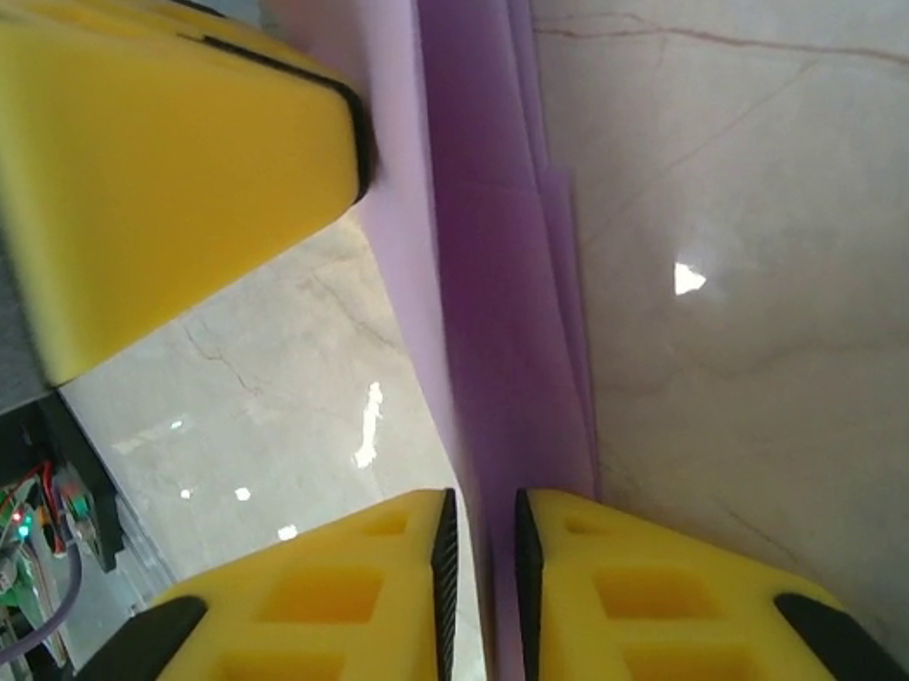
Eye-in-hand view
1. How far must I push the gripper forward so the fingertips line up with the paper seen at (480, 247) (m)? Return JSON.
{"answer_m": 0.011}
